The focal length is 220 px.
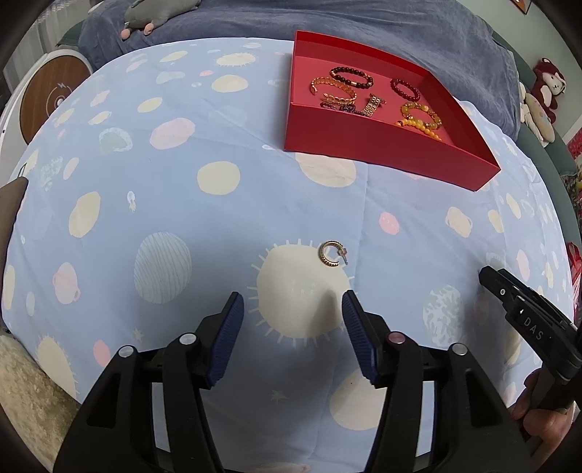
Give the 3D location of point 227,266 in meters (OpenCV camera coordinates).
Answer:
(-0.040, 0.019, 0.136)

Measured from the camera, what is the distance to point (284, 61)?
0.26 m

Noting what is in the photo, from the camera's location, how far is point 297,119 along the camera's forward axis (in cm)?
14.7

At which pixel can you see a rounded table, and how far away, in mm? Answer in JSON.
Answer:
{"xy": [145, 181], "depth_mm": 152}

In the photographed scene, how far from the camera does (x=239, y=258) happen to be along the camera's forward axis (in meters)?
0.14

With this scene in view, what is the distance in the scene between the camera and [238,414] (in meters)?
0.10

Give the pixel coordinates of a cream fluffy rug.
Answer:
(25, 393)

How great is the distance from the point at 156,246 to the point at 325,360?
13.2 cm

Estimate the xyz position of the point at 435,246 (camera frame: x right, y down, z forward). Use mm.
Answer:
(122, 8, 162)

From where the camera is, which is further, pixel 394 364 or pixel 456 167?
pixel 456 167

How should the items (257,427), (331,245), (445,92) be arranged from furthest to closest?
(445,92)
(331,245)
(257,427)

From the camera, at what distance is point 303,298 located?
0.441ft

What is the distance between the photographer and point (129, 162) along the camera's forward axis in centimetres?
15.8

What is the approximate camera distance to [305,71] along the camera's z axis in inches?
9.72

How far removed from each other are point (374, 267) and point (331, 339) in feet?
0.19

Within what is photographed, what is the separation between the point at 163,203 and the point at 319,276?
124 millimetres

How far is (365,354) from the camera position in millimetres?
73

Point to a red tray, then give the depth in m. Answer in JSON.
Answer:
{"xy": [382, 155], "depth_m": 0.175}

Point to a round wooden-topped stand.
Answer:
[50,98]

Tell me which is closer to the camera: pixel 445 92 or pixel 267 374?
pixel 267 374

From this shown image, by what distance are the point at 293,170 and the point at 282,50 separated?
0.29 meters
